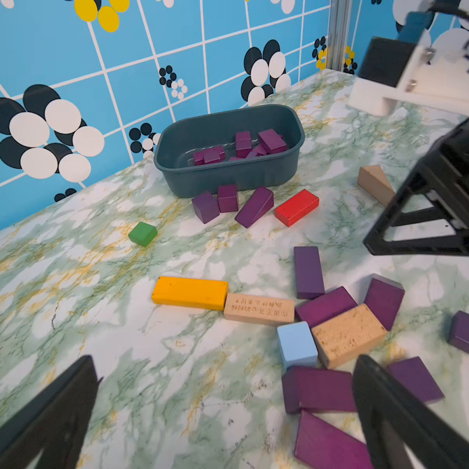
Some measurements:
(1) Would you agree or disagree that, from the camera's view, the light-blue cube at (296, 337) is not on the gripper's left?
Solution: agree
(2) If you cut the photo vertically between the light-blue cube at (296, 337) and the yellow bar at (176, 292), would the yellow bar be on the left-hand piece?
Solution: yes
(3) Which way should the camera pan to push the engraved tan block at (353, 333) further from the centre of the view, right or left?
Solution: left
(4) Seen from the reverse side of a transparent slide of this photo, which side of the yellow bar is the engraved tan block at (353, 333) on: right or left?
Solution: left
